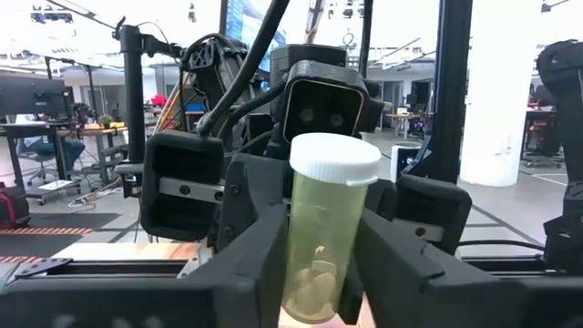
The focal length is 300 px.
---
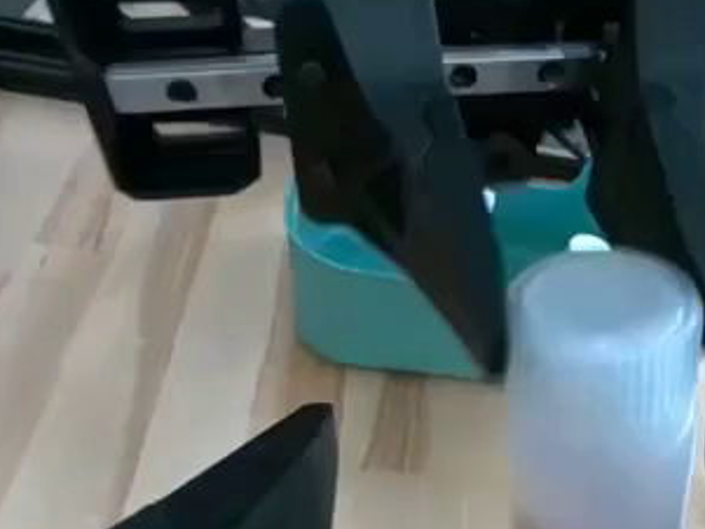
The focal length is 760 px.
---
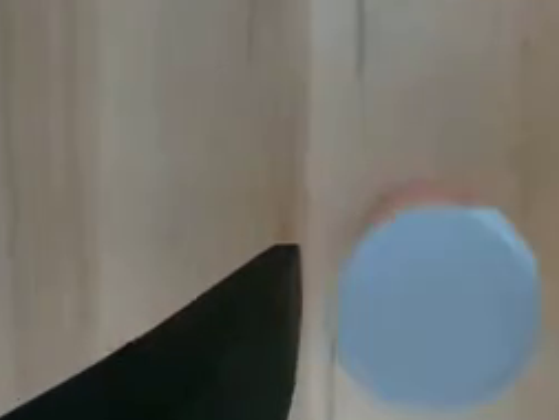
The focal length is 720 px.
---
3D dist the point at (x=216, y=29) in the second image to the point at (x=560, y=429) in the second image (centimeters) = 11
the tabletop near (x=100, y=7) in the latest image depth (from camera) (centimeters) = 15
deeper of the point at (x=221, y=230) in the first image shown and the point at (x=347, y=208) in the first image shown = point at (x=221, y=230) in the first image shown
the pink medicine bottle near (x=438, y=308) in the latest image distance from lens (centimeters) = 9
